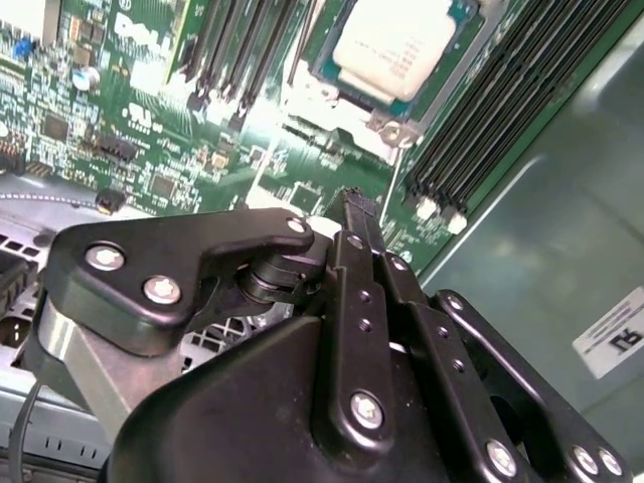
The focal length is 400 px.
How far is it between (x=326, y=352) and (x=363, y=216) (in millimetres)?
81

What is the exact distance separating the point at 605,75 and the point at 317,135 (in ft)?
0.449

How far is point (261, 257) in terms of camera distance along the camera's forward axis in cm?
10.6

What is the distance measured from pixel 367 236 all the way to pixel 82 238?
0.287ft

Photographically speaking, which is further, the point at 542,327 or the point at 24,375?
the point at 24,375

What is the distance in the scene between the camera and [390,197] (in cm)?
22.4

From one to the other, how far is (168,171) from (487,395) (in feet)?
0.630

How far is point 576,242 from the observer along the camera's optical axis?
0.160 m

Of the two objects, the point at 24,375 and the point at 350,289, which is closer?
the point at 350,289

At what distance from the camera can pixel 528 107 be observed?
19.2 cm

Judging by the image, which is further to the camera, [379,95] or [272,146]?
[272,146]

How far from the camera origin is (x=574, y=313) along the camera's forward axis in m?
0.147

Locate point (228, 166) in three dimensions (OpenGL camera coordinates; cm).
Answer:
(-5.0, 3.9, -21.5)

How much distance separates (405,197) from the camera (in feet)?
0.685

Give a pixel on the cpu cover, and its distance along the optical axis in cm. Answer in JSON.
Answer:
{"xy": [391, 127], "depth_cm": 19.5}

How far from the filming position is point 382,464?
0.063 m

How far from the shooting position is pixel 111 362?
0.067 m

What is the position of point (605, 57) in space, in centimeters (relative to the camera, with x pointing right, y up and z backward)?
(13.1, 8.4, -18.2)
